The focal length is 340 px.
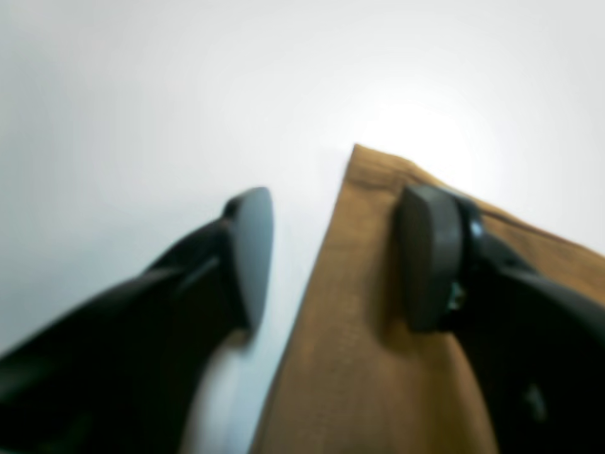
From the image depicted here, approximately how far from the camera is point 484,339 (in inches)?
2.97

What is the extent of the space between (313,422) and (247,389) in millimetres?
23

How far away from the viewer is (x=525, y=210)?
0.104m

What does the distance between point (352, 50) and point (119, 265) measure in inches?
4.38

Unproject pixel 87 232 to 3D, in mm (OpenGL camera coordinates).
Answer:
(-72, -2, -124)

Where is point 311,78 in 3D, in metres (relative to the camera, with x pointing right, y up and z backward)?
(0.004, 0.054, -0.126)

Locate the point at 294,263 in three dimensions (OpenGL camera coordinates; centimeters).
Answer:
(-0.2, -1.2, -11.3)

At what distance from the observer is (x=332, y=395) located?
103 millimetres

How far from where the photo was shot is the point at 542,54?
11.6 centimetres

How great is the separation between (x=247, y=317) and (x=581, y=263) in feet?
0.338

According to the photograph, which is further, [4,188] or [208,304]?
[4,188]

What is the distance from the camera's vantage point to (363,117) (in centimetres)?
12.0

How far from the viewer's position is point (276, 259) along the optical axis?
0.373 feet

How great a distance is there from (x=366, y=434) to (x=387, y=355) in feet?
0.077

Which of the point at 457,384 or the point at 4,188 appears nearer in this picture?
the point at 457,384

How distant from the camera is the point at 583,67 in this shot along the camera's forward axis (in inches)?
4.42

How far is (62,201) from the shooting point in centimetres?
12.8

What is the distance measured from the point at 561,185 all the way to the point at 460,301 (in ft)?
0.200

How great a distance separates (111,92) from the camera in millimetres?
136

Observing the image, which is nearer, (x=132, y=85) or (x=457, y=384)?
(x=457, y=384)

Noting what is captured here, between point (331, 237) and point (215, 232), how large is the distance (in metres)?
0.041
